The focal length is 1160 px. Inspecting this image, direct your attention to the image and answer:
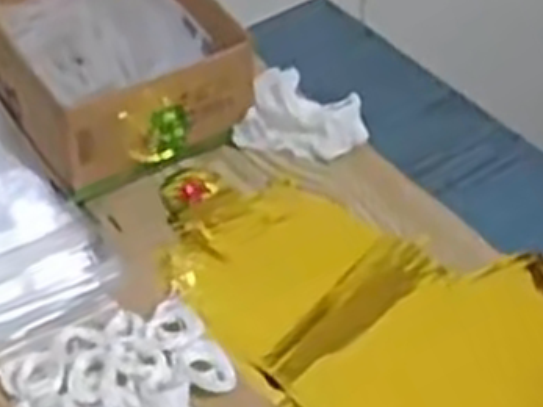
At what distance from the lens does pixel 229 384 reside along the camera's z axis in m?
0.577

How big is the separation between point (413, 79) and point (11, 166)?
0.897 feet

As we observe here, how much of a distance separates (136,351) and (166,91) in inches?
6.46

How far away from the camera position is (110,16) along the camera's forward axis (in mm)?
752

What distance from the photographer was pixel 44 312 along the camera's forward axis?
2.025 feet

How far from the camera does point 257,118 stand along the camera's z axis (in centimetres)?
71.8

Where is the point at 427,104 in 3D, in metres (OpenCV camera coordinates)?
(0.101, -0.064, 0.771)

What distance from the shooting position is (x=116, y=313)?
1.999 ft

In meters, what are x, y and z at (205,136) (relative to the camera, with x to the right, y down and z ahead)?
(-0.040, -0.040, 0.704)

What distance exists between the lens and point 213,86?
2.252 ft

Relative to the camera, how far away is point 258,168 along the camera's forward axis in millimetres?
706

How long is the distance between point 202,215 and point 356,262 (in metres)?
0.103

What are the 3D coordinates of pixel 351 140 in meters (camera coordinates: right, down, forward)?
(0.048, -0.038, 0.710)

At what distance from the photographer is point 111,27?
0.747 meters

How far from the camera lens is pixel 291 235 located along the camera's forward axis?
650 millimetres

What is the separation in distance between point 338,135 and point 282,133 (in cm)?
3.4

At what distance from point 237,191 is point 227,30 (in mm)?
102
